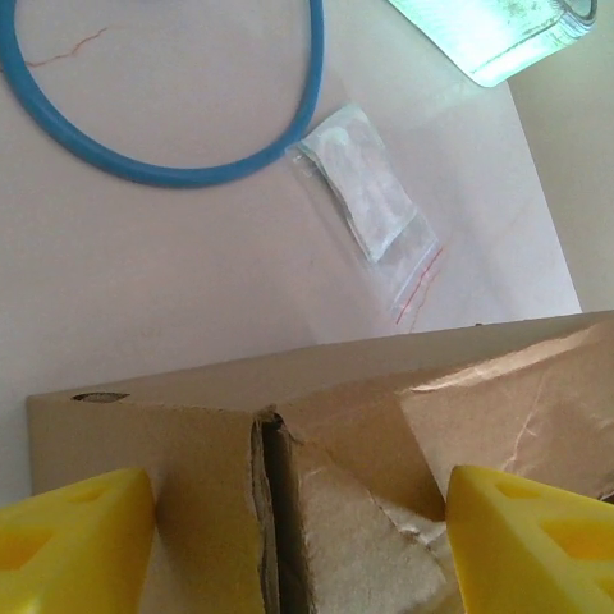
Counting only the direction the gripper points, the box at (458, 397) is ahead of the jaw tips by 0.013 m.
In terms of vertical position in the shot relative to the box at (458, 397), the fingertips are further down.
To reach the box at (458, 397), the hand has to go right.
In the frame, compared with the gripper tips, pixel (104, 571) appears lower.
